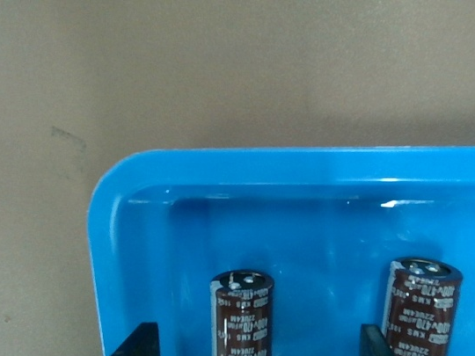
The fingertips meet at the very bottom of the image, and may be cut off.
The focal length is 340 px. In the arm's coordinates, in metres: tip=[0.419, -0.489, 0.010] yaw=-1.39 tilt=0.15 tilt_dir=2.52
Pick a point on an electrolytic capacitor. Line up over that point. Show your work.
Electrolytic capacitor: pixel (242, 326)
Spot straight below the gripper: (259, 343)
Error right in the picture ≈ -0.004 m
Error up in the picture ≈ 0.015 m
Picture right, in the arm's axes = (cos(yaw), sin(yaw)) = (cos(-1.39), sin(-1.39)) = (0.180, -0.984)
Picture up, in the arm's axes = (-sin(yaw), cos(yaw)) = (0.984, 0.180)
Move = error right × picture right + error up × picture up = -0.004 × (0.180, -0.984) + 0.015 × (0.984, 0.180) = (0.014, 0.007) m
Goal = tip + move = (0.419, -0.489) + (0.014, 0.007) = (0.433, -0.482) m
Length of the move = √(0.014² + 0.007²) = 0.016 m
Lined up already (within 0.02 m)? 0.016 < 0.02, so yes
